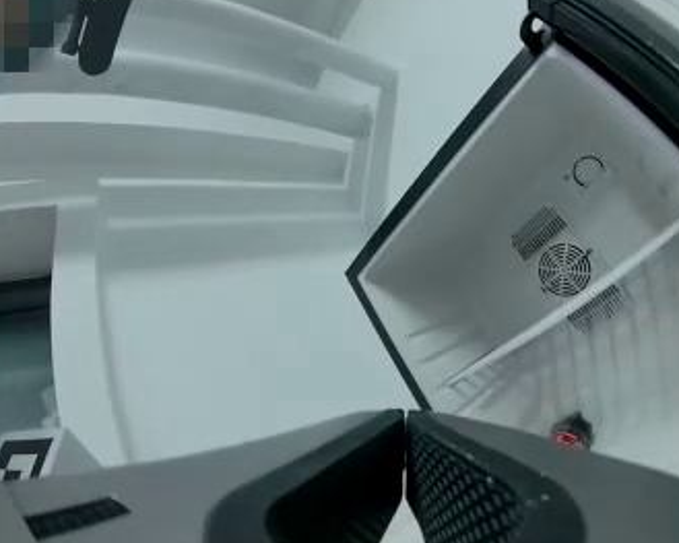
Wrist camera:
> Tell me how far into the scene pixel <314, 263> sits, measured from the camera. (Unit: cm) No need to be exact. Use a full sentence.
The distance between the lens and pixel <314, 263> is 104 cm.
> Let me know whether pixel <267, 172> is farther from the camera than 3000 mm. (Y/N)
N
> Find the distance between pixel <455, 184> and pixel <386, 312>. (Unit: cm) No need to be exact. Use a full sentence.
From pixel <455, 184> to pixel <386, 312> it is 20 cm.
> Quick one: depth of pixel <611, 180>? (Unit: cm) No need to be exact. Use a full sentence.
Looking through the camera, pixel <611, 180> is about 31 cm away.
